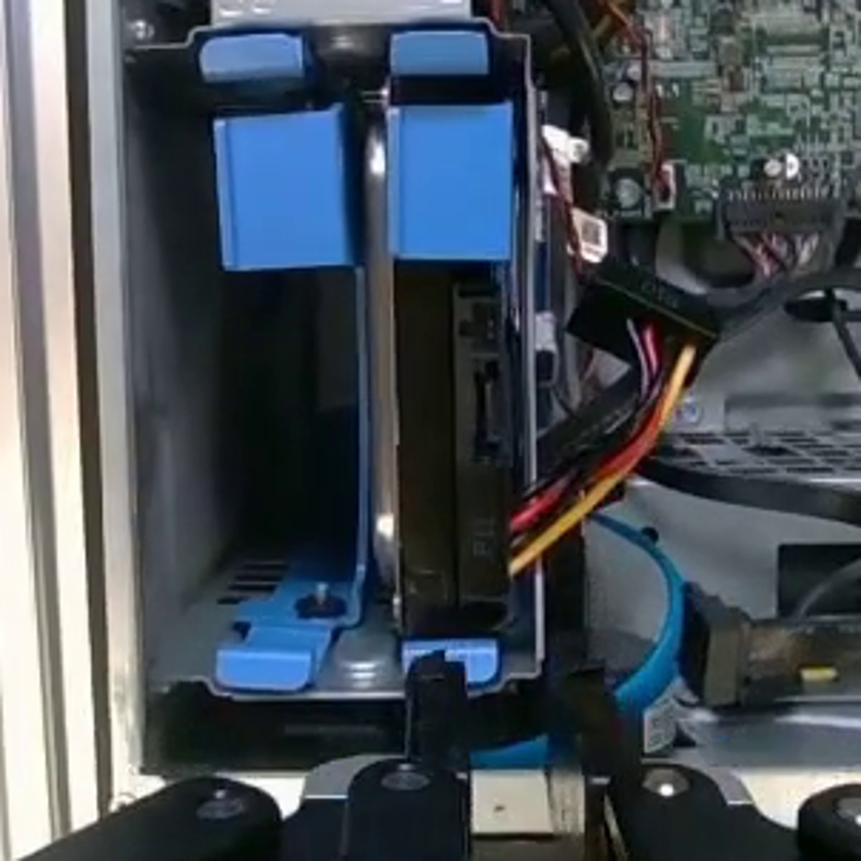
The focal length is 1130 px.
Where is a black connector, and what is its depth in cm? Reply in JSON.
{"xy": [622, 295], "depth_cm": 18.7}
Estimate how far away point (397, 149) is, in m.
0.192
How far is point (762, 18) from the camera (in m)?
0.322
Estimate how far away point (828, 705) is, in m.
0.230
